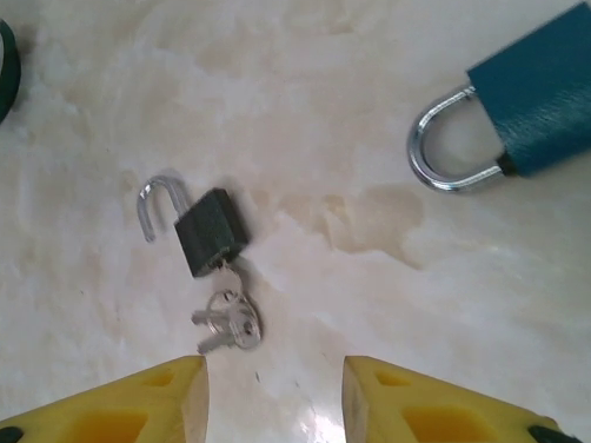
How much does the wrist need to advance for the fingertips to be even with the black padlock located at [210, 232]?
11 cm
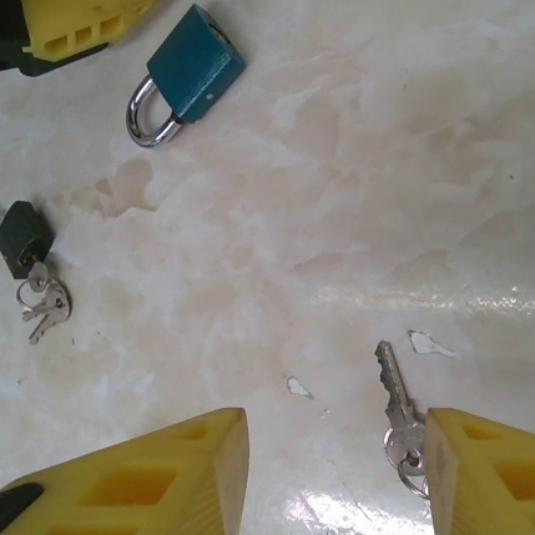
How much does the wrist need to advance for the fingertips to be even with the key located at [394, 392]?
6 cm
